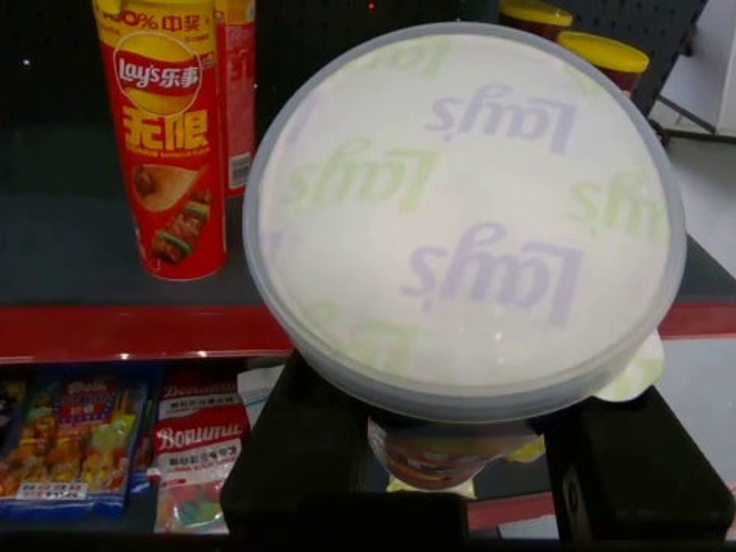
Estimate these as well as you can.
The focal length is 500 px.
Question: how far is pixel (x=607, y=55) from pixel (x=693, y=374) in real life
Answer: 1.813 m

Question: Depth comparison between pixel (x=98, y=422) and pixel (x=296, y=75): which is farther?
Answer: pixel (x=98, y=422)

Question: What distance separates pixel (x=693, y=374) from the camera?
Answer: 1.752 m

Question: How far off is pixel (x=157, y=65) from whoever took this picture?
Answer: 0.303 m

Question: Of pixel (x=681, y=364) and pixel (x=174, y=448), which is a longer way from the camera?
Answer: pixel (x=681, y=364)

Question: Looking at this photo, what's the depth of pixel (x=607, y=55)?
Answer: 0.351 m

